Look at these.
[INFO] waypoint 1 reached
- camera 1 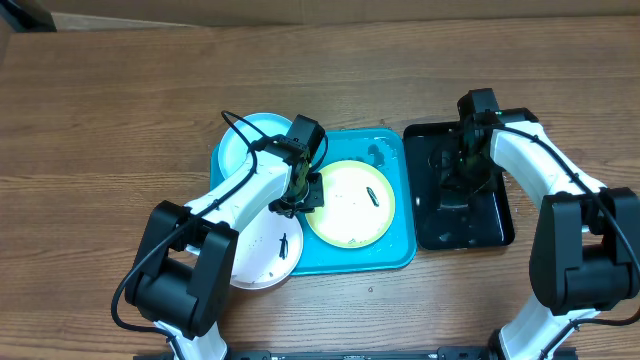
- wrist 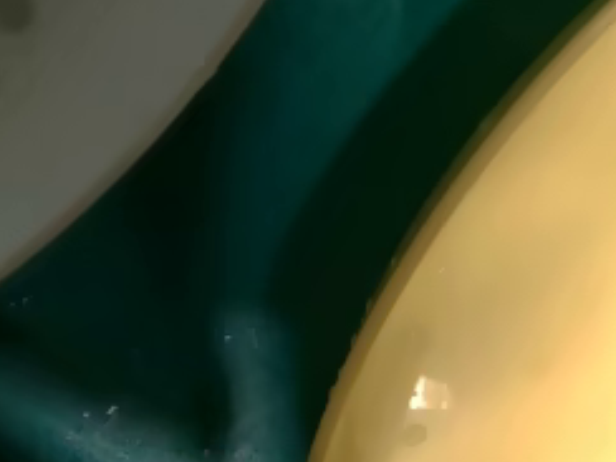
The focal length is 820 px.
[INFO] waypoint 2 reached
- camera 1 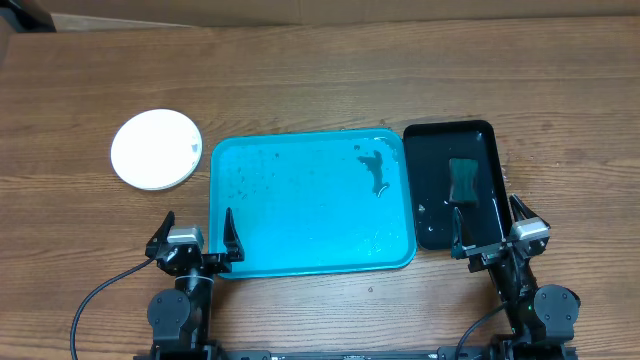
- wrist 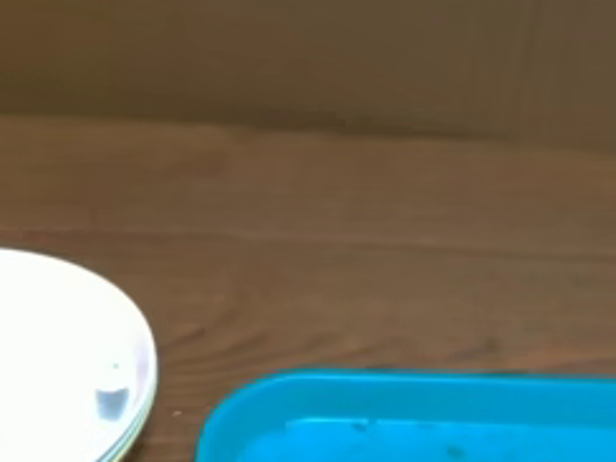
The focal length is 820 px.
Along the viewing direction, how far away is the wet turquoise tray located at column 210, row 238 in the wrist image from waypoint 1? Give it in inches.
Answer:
around 3.6 inches
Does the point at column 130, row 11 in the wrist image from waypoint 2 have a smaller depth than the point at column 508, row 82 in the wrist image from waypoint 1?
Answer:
no
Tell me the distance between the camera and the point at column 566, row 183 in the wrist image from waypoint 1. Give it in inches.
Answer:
around 3.5 inches
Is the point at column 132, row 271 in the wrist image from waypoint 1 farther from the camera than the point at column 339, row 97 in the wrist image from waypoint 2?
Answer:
no
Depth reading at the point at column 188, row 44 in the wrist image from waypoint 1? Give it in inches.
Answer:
around 3.0 inches
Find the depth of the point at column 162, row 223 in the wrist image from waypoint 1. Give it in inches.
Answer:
around 3.5 inches
